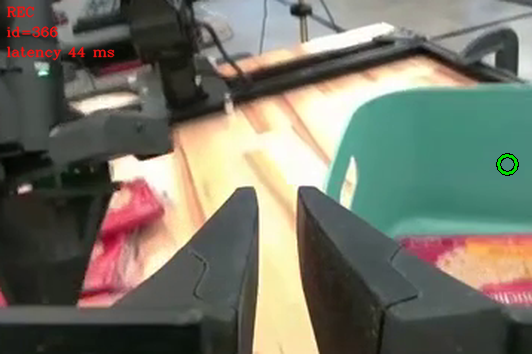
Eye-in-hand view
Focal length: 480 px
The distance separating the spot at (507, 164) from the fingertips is 32.1 cm.
